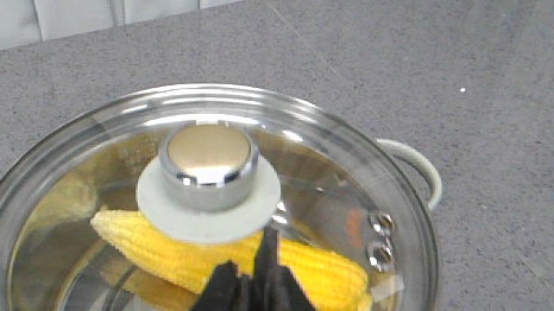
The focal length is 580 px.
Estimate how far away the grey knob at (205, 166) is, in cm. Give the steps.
Physical size ≈ 4.1 cm
Endpoints: (162, 166), (255, 166)
Size in the image = 255 - 162 = 93 px
Distance = focal length * physical size / size in the image = 580 * 4.1 / 93 = 25.6 cm
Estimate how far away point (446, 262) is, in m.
0.468
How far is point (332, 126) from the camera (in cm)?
36.7
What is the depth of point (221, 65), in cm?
64.3
